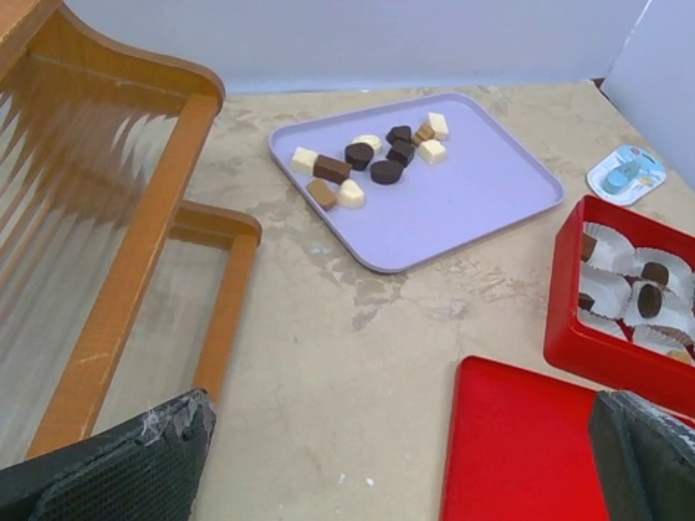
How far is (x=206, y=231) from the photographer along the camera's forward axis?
579 mm

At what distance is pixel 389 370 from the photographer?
21.29 inches

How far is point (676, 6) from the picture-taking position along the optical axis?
0.88 meters

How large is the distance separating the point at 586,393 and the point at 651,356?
68mm

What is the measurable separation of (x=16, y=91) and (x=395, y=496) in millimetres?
394

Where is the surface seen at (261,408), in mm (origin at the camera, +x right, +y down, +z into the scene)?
(-64, 114, 495)

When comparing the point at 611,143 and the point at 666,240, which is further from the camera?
the point at 611,143

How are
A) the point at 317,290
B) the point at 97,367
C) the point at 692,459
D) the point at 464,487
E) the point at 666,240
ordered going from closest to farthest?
the point at 692,459 < the point at 97,367 < the point at 464,487 < the point at 317,290 < the point at 666,240

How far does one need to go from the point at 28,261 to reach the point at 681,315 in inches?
24.30

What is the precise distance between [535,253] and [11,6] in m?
0.54

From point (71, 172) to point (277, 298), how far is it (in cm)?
18.7

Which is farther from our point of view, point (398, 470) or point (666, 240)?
point (666, 240)

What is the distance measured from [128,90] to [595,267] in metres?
0.48

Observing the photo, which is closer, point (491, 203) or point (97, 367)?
point (97, 367)

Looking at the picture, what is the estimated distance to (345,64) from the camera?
2.637 ft

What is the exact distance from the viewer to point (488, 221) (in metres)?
0.69

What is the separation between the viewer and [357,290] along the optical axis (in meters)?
0.59

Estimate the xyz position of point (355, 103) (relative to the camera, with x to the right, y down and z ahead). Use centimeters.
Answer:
(1.3, -19.1, 79.5)

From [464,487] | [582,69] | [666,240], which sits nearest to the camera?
[464,487]

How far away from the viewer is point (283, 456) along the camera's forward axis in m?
0.47

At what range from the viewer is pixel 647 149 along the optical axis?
88.7 centimetres

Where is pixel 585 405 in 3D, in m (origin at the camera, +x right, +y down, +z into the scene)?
(0.216, 0.131, 0.543)

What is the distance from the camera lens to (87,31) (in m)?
0.45
